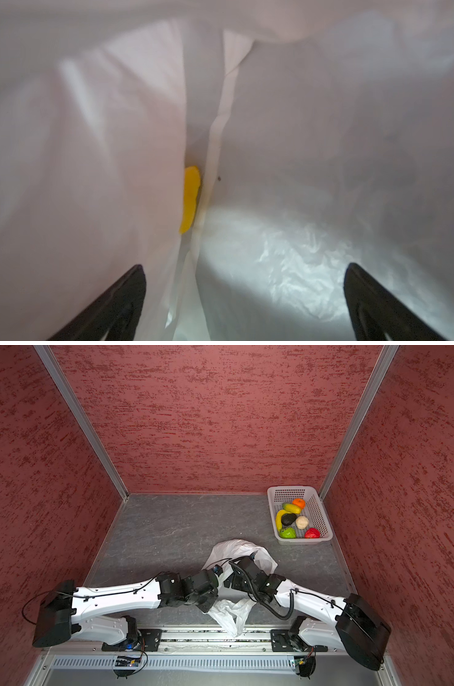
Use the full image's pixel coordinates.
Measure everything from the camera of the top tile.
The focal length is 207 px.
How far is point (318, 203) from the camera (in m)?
0.135
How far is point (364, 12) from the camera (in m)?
0.118
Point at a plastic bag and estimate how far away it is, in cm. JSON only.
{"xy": [365, 139], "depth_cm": 12.0}
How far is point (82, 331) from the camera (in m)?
0.060
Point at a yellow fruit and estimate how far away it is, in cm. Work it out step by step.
Pixel: (190, 199)
Endpoints: (188, 229), (194, 166)
Apparent size = √((194 − 188)² + (229 − 166)²) = 63 px
True size ≈ 5.7 cm
Depth = focal length × true size ÷ apparent size = 207 × 5.7 ÷ 63 = 18.7 cm
